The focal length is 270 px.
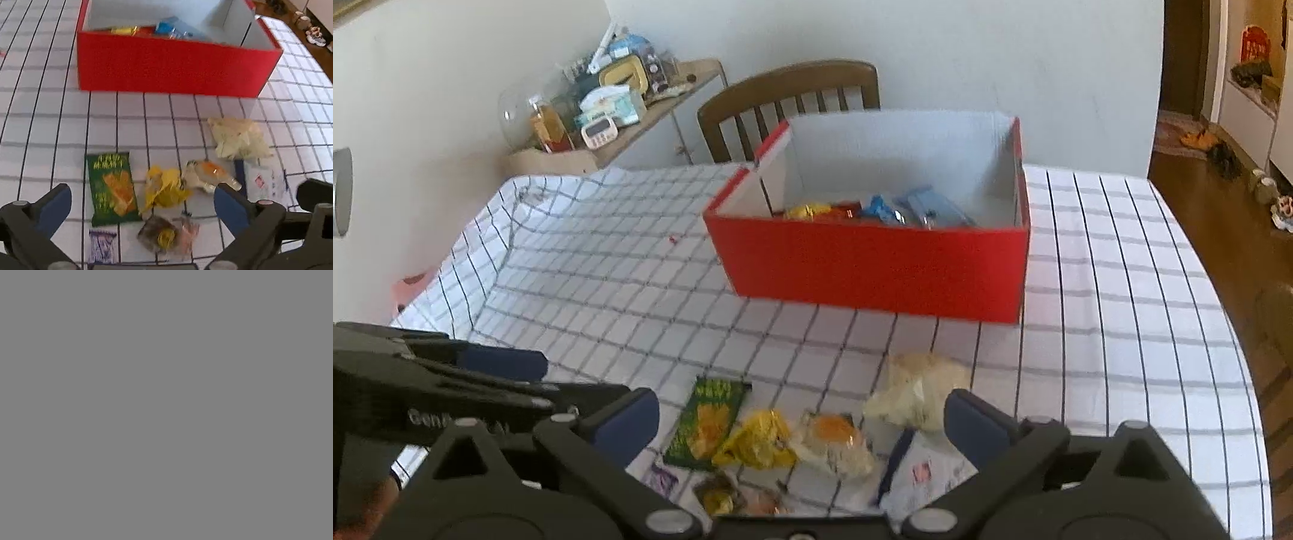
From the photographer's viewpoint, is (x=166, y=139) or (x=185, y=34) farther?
(x=185, y=34)

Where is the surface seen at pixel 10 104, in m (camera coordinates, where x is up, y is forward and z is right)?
(0.041, 0.336, -0.215)

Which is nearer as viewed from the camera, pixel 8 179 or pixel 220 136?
pixel 8 179

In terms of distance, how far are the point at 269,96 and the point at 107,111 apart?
0.894 feet

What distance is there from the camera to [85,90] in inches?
14.57

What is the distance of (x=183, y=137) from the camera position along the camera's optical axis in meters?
0.362

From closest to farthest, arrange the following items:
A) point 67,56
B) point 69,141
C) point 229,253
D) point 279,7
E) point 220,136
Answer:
1. point 229,253
2. point 69,141
3. point 220,136
4. point 67,56
5. point 279,7

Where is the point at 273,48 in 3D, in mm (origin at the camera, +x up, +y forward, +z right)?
(123, 363, 158)

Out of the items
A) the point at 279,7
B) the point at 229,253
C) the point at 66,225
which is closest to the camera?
the point at 229,253

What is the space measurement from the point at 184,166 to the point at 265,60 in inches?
7.13

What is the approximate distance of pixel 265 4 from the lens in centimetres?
245.1

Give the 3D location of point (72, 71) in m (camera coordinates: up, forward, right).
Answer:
(0.096, 0.392, -0.142)

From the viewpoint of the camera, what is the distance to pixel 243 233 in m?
0.078

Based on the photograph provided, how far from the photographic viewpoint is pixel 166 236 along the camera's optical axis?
0.849 ft

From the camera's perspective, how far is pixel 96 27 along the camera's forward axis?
46.1 centimetres

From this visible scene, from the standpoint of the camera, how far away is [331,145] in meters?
0.413

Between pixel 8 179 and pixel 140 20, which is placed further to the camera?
pixel 140 20

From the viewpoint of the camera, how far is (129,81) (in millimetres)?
366

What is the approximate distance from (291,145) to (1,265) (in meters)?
0.411

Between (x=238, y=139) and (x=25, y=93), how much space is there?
29.7 centimetres

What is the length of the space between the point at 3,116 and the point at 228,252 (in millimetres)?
351

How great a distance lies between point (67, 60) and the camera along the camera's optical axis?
403mm

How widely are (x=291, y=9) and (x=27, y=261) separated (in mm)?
2964
